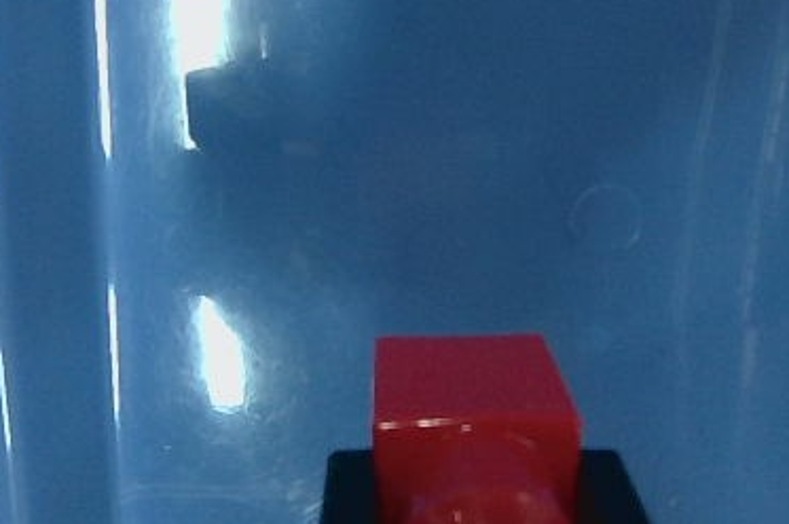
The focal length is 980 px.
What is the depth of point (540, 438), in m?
0.15
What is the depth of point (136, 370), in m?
0.21
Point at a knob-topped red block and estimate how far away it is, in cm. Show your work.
Position in the image: (472, 413)
Opposite edges: (380, 499), (575, 496)
Span in pixels = sqrt((575 - 380)^2 + (499 - 496)^2) = 195 px
True span ≈ 2.9 cm
Depth = focal length * true span / span in pixels = 980 * 2.9 / 195 = 14.6 cm
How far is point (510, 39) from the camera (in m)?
0.20
